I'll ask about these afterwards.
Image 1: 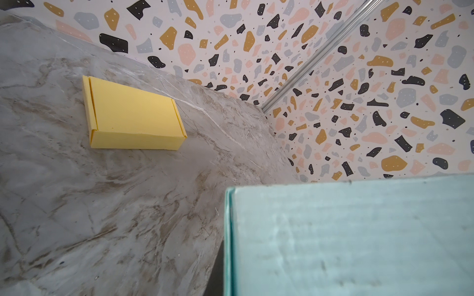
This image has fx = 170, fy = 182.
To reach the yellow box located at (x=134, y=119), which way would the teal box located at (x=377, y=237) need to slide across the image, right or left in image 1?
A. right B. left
B
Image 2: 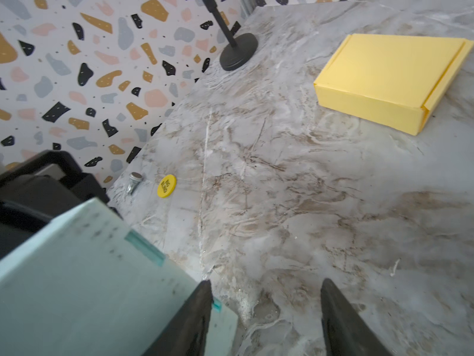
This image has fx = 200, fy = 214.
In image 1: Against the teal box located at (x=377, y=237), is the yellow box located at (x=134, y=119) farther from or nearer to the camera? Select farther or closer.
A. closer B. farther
B
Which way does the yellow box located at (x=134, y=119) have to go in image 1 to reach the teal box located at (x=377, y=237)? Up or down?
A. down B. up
A
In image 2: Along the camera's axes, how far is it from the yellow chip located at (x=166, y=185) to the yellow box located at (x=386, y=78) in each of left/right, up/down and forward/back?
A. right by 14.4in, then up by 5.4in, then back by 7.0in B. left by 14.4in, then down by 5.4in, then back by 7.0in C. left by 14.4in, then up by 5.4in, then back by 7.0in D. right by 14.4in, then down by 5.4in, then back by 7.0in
A
